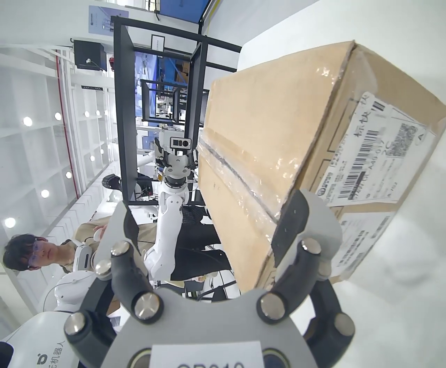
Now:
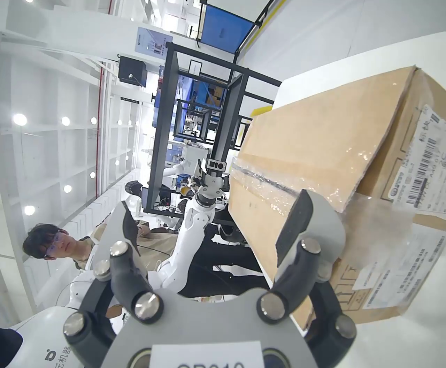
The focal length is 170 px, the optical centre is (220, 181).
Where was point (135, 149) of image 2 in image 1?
[108, 141]
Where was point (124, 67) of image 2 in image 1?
[80, 52]
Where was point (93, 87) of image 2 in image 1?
[51, 79]
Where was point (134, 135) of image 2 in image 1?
[105, 126]
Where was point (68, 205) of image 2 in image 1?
[50, 210]
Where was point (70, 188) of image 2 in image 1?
[48, 192]
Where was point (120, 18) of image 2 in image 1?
out of view
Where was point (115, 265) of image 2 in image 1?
on the gripper
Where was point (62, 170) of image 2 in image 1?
[34, 174]
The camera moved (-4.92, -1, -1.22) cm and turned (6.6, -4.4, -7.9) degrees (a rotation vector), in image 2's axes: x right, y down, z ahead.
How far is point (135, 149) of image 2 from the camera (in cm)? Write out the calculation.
Same point in image 1: (108, 141)
Lens distortion: small
Corrected for the turn = (108, 141) rotated by (-6.6, 4.4, 7.9) degrees = (133, 149)
Parallax in x = 133 - 135 = -2 px, too small to triangulate
Depth ≈ 568.0 cm
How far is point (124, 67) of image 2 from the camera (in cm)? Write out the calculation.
Same point in image 1: (80, 52)
Lens distortion: too large to triangulate
Depth ≈ 329.5 cm
